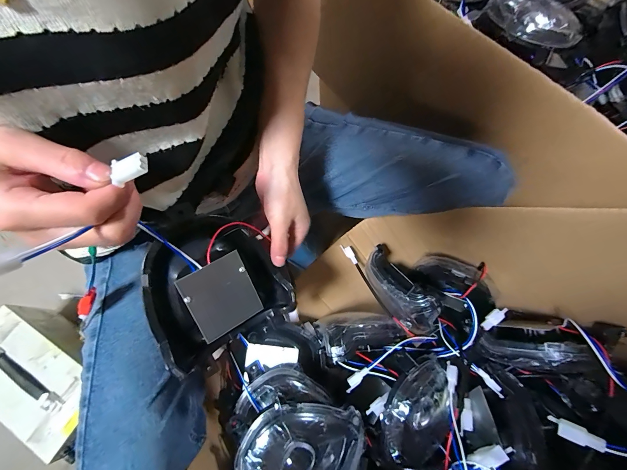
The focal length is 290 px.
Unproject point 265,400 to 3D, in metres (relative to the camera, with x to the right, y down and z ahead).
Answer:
(-0.059, 0.204, 0.363)

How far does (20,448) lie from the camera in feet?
2.314

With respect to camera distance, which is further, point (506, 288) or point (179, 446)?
point (506, 288)

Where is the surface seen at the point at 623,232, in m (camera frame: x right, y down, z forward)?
(0.263, -0.003, 0.249)

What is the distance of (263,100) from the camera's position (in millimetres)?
308

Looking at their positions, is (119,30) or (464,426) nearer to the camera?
(119,30)

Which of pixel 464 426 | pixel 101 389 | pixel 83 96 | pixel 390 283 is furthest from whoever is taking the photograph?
pixel 390 283

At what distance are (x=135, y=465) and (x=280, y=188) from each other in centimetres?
28.2

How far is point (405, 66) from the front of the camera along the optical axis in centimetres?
39.6

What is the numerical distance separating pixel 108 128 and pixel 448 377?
16.70 inches

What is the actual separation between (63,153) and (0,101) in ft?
0.130

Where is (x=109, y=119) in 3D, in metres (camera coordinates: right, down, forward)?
(-0.134, -0.076, 0.193)

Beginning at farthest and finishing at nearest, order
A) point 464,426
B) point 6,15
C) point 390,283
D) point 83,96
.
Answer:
1. point 390,283
2. point 464,426
3. point 83,96
4. point 6,15

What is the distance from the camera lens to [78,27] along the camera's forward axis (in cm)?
14.5

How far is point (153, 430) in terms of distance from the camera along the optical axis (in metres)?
0.278

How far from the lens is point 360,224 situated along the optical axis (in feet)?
1.560

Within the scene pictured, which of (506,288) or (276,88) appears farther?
(506,288)

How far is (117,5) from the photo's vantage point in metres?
0.142

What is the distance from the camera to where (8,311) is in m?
0.612

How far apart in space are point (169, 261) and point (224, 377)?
24.0 centimetres

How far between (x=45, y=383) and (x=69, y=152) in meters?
0.637

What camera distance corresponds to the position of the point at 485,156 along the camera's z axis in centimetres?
33.3

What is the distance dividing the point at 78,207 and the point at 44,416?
62.5 cm
